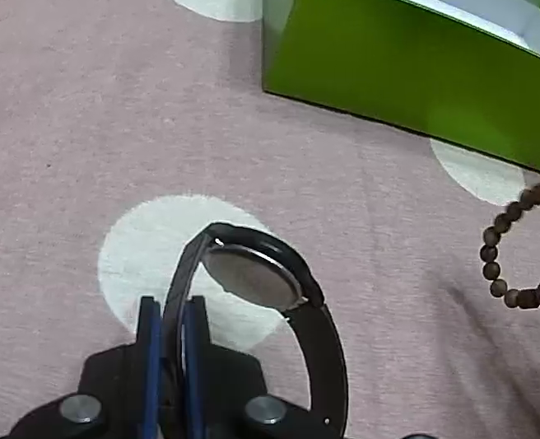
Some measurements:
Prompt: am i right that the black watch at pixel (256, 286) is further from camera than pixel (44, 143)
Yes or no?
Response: no

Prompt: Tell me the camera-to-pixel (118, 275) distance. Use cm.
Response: 17.2 centimetres

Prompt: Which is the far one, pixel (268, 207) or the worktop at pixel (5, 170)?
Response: pixel (268, 207)

